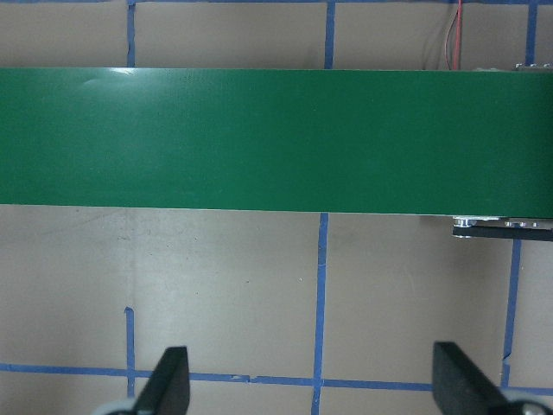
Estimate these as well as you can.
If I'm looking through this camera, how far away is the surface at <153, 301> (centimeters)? 51.8 centimeters.
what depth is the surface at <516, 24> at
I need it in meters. 0.466 meters.
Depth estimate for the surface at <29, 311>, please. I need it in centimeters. 52.6 centimeters.
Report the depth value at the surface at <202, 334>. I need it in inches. 20.4 inches.
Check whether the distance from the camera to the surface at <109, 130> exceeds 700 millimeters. No.
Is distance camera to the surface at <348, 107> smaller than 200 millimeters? No.
